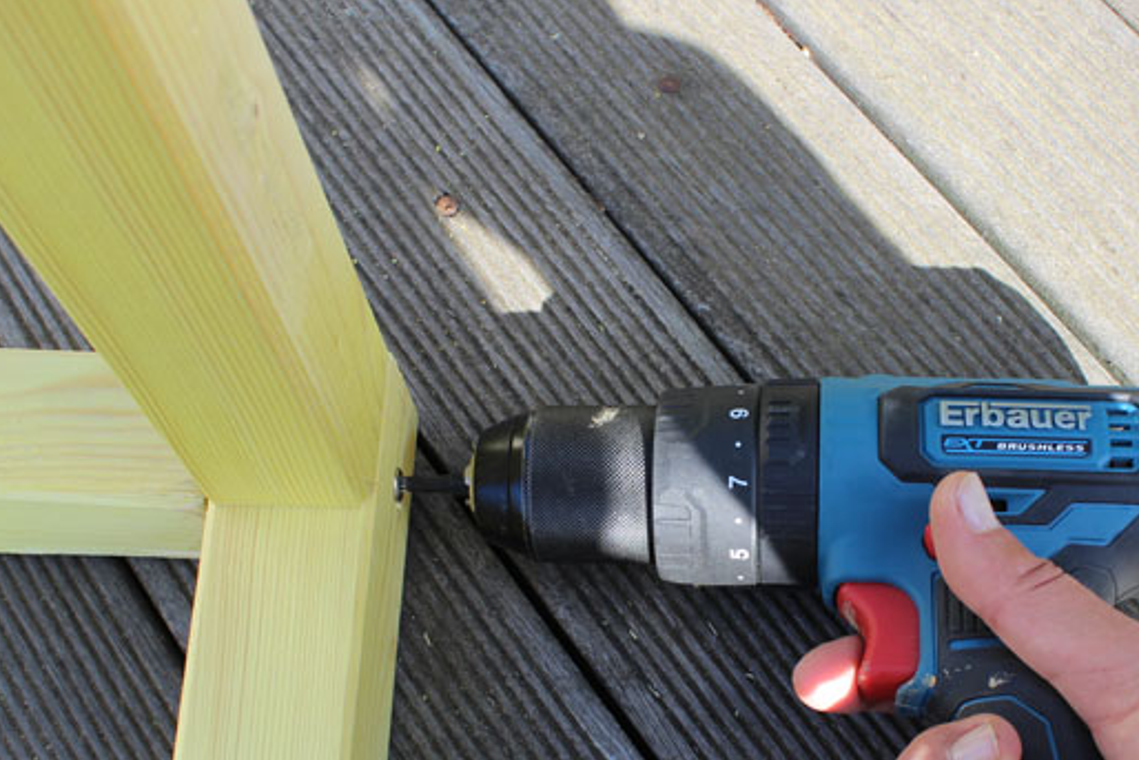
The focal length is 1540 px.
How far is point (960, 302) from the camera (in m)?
0.479
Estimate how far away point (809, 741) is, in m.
0.430
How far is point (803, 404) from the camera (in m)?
0.403
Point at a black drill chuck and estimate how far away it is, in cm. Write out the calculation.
Position in the image: (661, 484)
Edges: (470, 484), (816, 484)
Span in pixels = 816 - 470 = 346 px
True span ≈ 9.0 cm
Distance = focal length · true span / span in pixels = 1540 · 9.0 / 346 = 40.1 cm
